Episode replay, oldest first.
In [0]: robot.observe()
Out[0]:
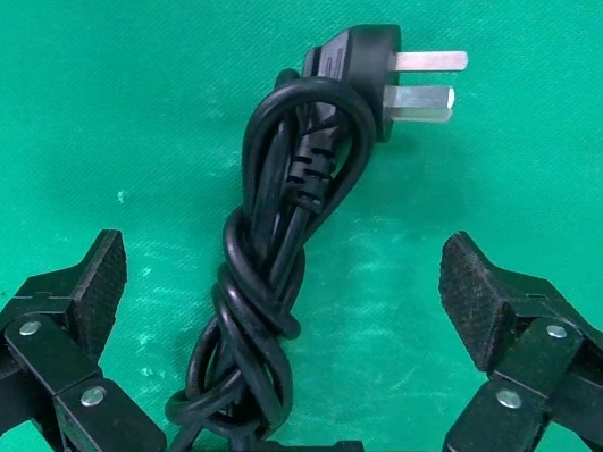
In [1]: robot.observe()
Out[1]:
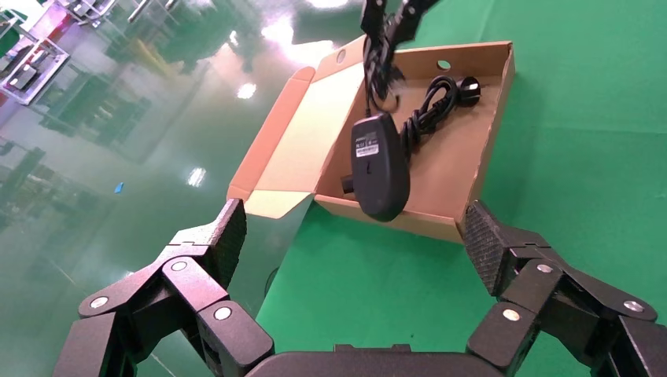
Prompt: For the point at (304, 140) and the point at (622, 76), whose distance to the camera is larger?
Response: the point at (304, 140)

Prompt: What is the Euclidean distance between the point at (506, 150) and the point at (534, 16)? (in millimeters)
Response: about 220 mm

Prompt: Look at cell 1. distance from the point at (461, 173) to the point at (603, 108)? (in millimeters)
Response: about 162 mm

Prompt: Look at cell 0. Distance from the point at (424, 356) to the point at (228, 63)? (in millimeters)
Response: about 146 mm

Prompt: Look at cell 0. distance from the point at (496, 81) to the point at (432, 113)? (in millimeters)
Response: about 50 mm

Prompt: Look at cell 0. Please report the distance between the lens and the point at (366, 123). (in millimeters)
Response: about 152 mm

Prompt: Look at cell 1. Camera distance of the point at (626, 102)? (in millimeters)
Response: about 361 mm

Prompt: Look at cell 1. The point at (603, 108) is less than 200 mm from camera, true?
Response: no

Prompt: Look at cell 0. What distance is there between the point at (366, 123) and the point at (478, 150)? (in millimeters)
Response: about 71 mm

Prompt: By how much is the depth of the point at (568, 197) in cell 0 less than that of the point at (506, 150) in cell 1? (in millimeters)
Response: 190 mm

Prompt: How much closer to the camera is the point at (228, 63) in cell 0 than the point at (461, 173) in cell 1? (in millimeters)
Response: 227 mm

